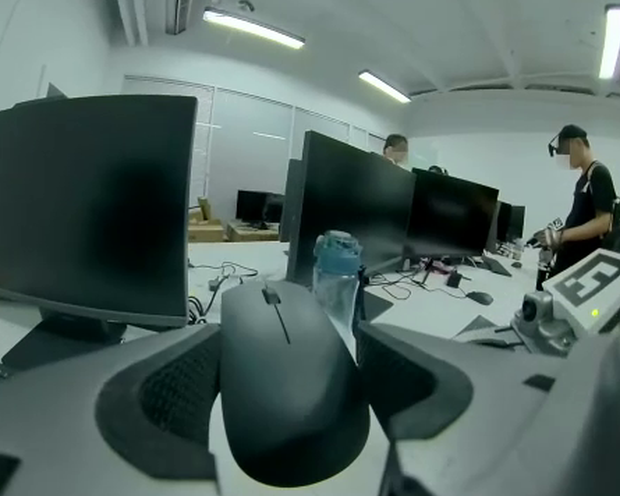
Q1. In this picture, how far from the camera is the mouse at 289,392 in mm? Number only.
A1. 68

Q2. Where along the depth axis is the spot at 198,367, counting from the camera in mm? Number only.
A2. 65

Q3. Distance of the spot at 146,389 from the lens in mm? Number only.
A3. 40

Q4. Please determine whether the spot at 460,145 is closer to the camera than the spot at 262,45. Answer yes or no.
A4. No.

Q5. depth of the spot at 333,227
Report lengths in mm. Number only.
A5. 441

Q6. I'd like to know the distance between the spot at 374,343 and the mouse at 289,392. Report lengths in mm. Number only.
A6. 38

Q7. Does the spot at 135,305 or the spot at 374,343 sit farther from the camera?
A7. spot at 135,305

